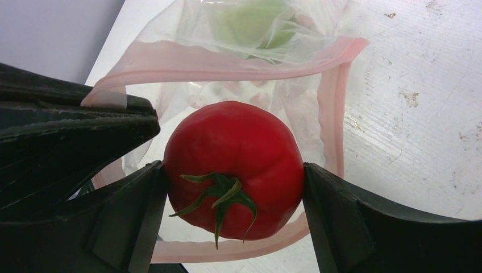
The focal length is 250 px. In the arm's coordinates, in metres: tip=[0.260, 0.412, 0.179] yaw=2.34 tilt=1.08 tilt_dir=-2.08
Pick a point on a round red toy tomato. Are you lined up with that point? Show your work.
Round red toy tomato: pixel (239, 143)
Going straight down, the gripper lands at: (234, 166)
Offset right in the image ≈ 0.020 m
Offset up in the image ≈ 0.010 m
Image right, in the arm's axes = (cos(yaw), sin(yaw)) = (cos(2.34), sin(2.34)) = (-0.696, 0.718)
Image up, in the arm's axes = (-sin(yaw), cos(yaw)) = (-0.718, -0.696)
Move = offset right × image right + offset up × image up = 0.020 × (-0.696, 0.718) + 0.010 × (-0.718, -0.696) = (-0.021, 0.007) m
Target = tip + move = (0.260, 0.412) + (-0.021, 0.007) = (0.239, 0.419) m
Length of the move = √((-0.021)² + 0.007²) = 0.022 m
Lined up (within 0.02 m)? 0.022 ≥ 0.02, so no
